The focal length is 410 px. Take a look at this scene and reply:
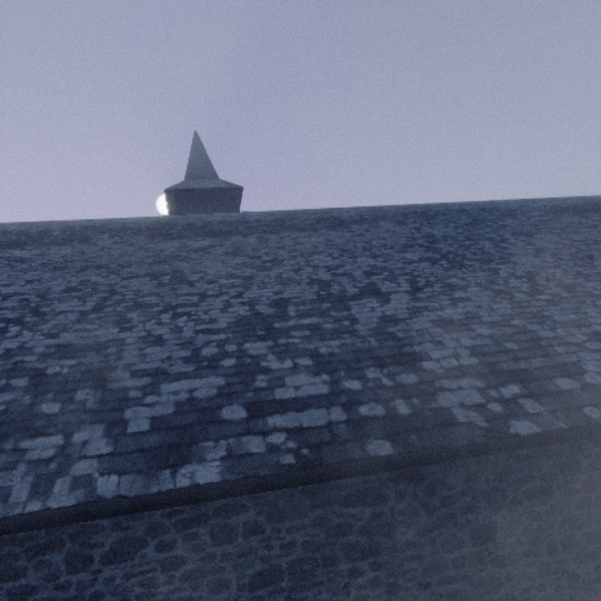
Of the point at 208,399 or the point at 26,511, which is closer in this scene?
the point at 26,511

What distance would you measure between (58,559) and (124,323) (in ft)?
13.3

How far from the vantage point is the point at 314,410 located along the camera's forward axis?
5.57 metres

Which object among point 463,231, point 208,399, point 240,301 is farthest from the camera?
point 463,231

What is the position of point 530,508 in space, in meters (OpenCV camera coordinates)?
(3.02, 2.76, 5.41)

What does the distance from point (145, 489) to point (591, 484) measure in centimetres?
587

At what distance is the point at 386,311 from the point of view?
26.2 feet

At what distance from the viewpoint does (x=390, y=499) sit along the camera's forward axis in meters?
5.02

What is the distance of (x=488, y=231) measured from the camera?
40.0ft

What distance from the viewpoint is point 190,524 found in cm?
444

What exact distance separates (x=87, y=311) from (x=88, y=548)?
4622 millimetres

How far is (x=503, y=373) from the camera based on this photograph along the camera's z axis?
21.5 ft

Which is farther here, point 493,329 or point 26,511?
point 493,329

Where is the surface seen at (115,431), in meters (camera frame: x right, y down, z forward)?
(-2.38, 1.69, 5.02)

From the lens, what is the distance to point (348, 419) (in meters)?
5.48

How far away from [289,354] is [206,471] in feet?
8.24

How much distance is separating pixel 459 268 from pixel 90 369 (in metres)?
8.01

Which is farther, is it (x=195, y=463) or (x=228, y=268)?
(x=228, y=268)

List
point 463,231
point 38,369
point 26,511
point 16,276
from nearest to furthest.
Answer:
point 26,511 < point 38,369 < point 16,276 < point 463,231

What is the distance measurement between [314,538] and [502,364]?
13.4ft

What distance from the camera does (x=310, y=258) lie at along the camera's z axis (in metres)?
10.2

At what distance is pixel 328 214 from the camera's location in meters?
12.8

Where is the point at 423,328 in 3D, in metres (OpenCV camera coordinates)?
(2.18, 0.53, 7.51)
